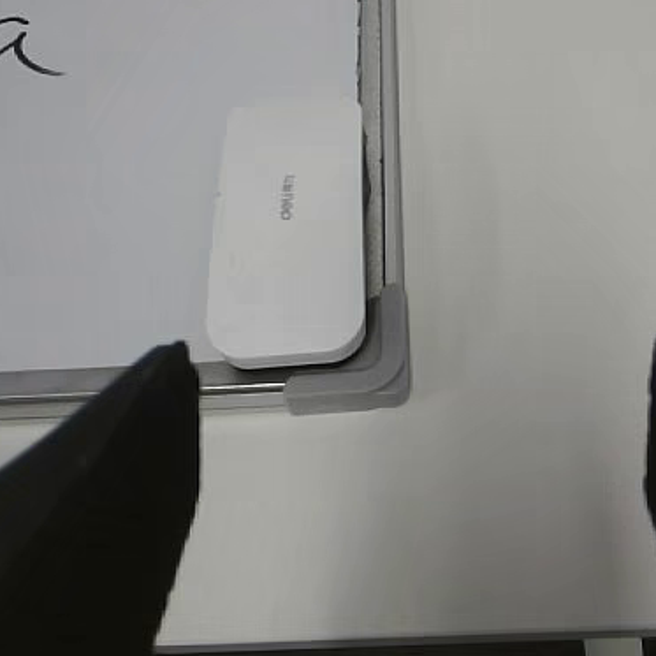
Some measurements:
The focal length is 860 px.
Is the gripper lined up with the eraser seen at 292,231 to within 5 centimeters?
No

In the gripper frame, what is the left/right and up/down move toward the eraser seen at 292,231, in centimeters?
Left: 4.8 centimeters, down: 8.0 centimeters

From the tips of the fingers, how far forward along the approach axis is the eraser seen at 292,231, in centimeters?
About 22.3 centimeters

